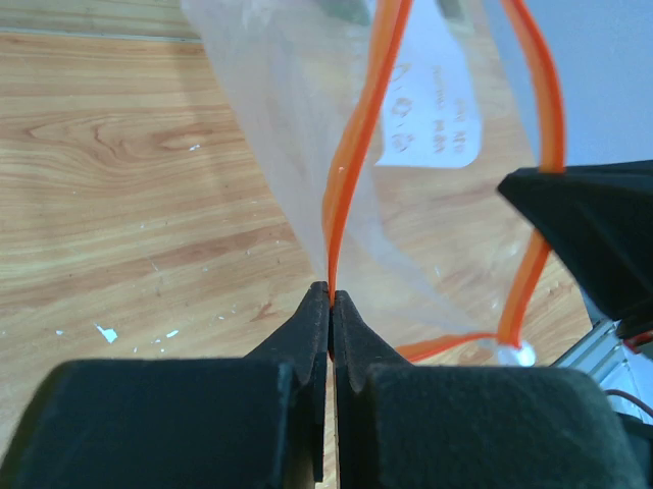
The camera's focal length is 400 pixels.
i need the depth for the surface at (558,306)
Reply in plain English.
The distance between the camera and the surface at (558,306) comes out to 577 millimeters.
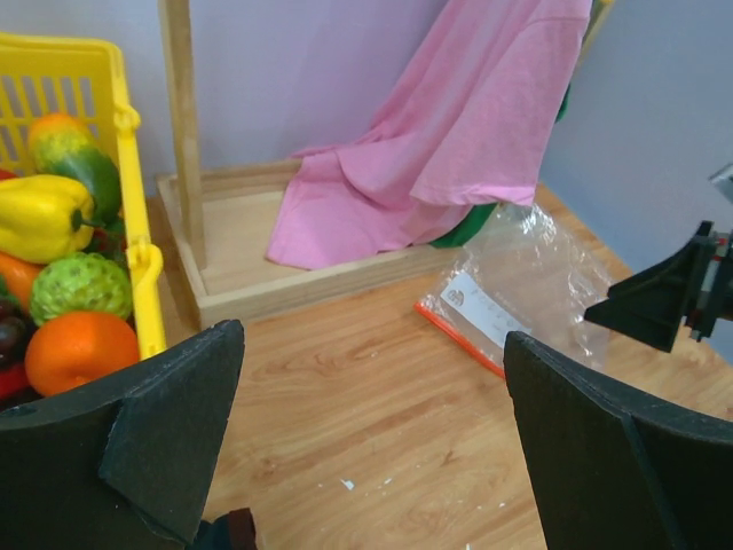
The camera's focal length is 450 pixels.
i need the depth for the surface at (707,144)
Reply in plain English.
The distance between the camera and the surface at (707,144) comes out to 693 millimeters.
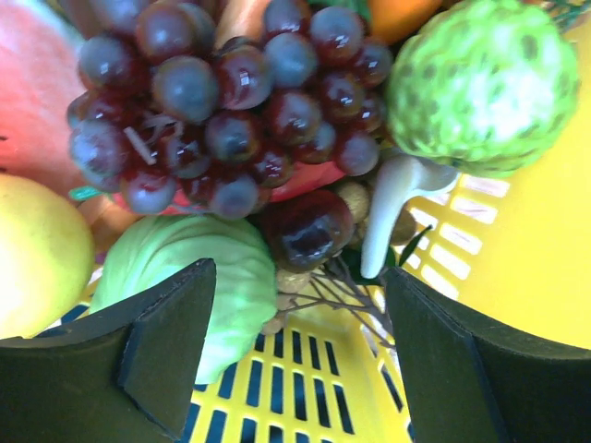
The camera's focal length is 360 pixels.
i need the depth for the surface at (129,136)
Reply in plain English.
The distance between the camera and the surface at (129,136) comes out to 126 millimeters.
